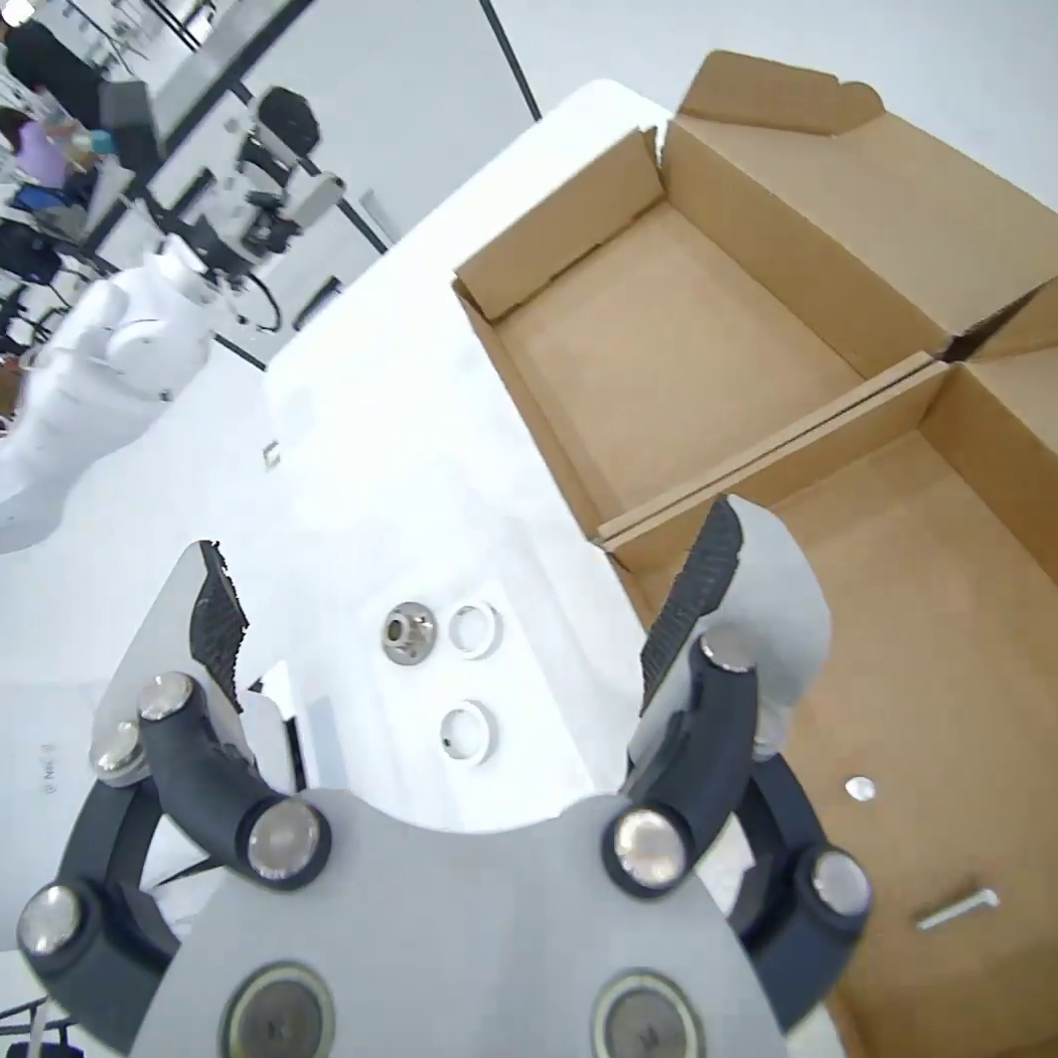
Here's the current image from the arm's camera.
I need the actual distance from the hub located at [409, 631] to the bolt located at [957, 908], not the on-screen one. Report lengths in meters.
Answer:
Roughly 0.37 m in a straight line.
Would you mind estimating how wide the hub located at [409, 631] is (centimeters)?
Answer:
Something like 5 cm.
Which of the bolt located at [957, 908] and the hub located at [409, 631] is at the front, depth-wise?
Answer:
It's the bolt.
